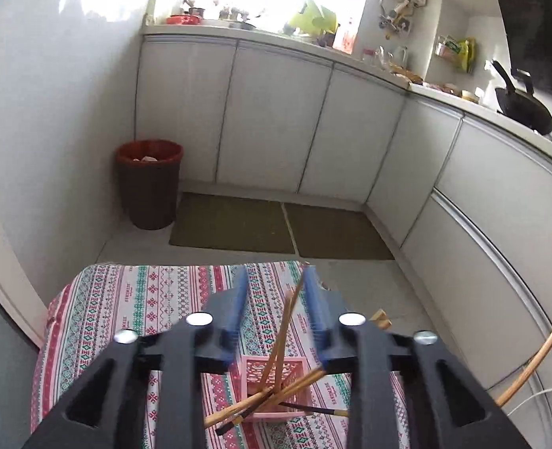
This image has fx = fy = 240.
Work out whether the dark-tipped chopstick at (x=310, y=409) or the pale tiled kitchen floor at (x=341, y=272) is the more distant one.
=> the pale tiled kitchen floor
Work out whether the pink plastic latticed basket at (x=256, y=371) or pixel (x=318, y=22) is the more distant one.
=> pixel (x=318, y=22)
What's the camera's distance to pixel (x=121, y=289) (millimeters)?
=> 365 millimeters
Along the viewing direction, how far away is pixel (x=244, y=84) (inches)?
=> 32.9 inches
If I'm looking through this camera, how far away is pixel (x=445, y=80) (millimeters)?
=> 1034 millimeters
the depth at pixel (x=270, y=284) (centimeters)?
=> 45.6 centimeters
